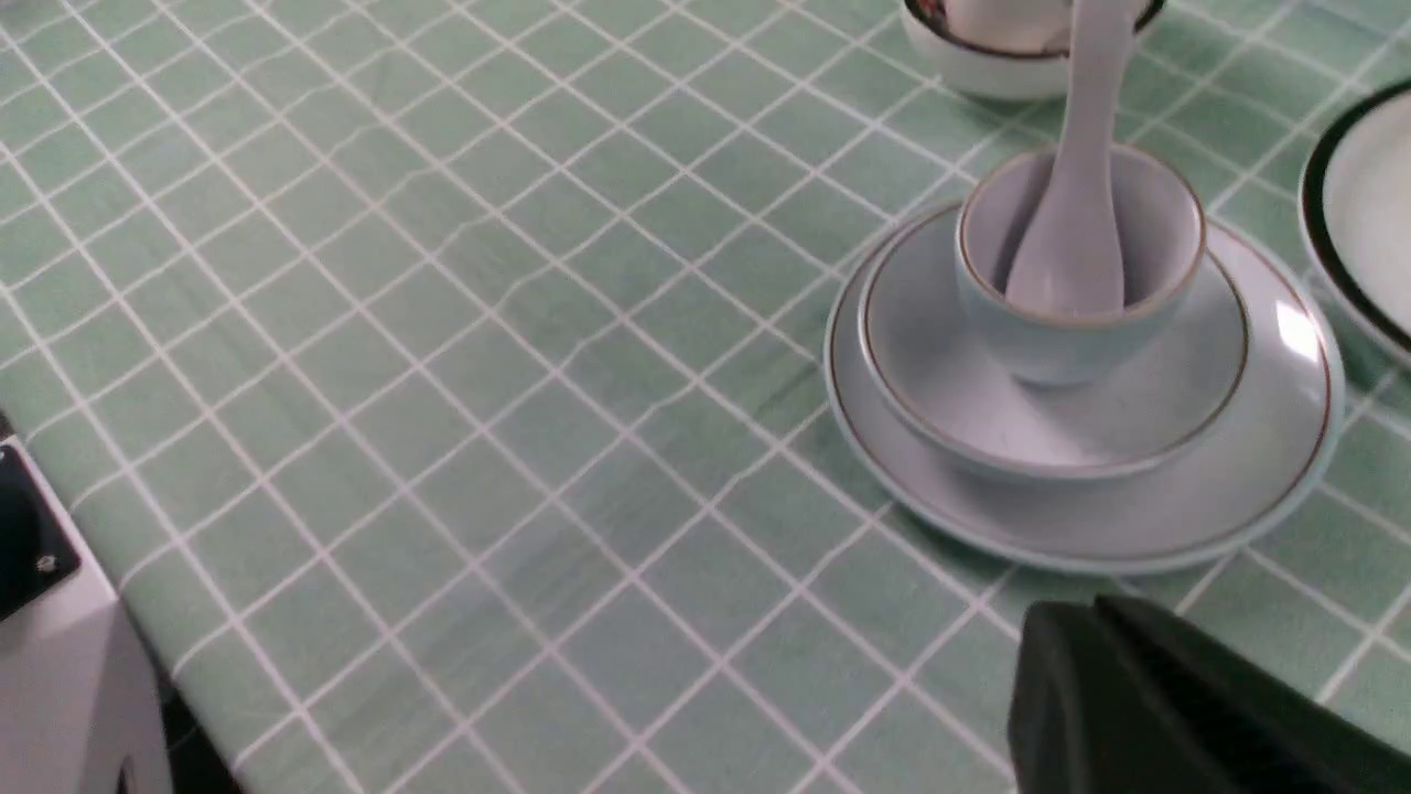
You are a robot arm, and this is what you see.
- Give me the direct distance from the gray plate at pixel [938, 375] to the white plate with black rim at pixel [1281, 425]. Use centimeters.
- 11.8 cm
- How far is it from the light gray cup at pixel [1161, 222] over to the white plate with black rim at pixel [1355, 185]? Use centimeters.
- 15.3 cm
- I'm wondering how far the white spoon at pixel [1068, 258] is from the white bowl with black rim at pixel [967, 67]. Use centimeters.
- 12.4 cm
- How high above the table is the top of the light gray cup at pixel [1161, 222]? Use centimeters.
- 9.3 cm
